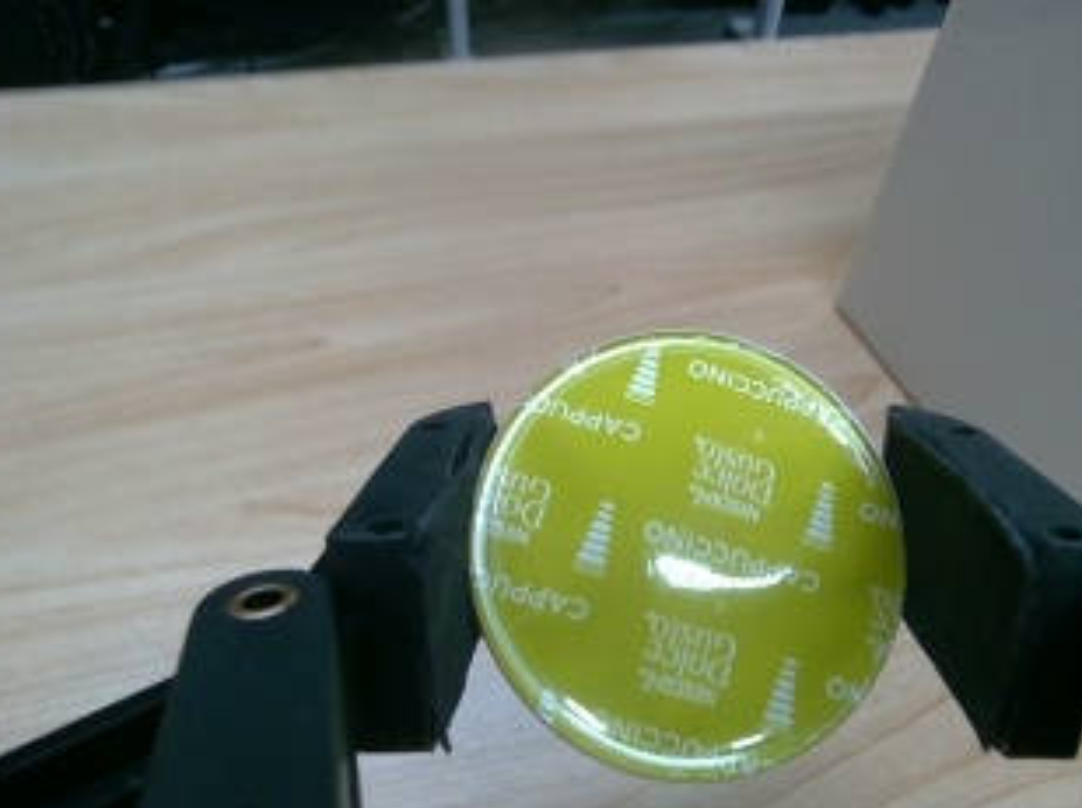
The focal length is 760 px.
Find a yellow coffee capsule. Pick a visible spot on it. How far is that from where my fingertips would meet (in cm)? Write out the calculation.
Where the fingertips would meet: pixel (677, 470), depth: about 11.4 cm
Yellow coffee capsule: pixel (691, 568), depth: about 8.6 cm
Ahead = object depth - fingertip depth = 8.6 - 11.4 = -2.8 cm
Right of the fingertips: about -0.1 cm
Down from the fingertips: about 0.9 cm
Straight-line distance = sqrt(ahead^2 + right^2 + down^2) = sqrt((-2.8)^2 + (-0.1)^2 + 0.9^2) = 2.9 cm
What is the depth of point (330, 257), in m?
0.26
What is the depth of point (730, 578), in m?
0.09
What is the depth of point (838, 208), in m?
0.31
